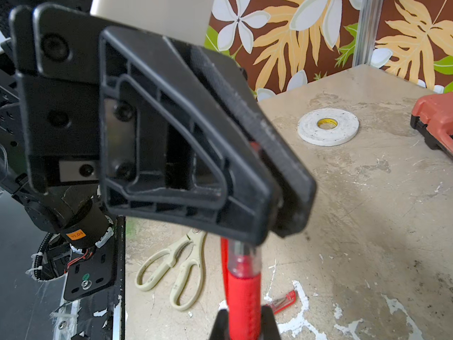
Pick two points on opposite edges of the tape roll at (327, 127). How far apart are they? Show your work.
Real size ≈ 11.9 cm
Edges: (298, 127), (358, 127)
Size in the image = 358 - 298 = 60 px
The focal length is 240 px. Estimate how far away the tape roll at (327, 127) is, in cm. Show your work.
Distance = focal length * real size / size in the image = 240 * 11.9 / 60 = 47.6 cm
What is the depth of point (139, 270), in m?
0.353
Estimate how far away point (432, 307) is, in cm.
26.4
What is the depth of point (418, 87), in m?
0.564
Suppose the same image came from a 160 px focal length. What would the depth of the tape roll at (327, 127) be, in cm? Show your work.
Distance = focal length * real size / size in the image = 160 * 11.9 / 60 = 31.7 cm
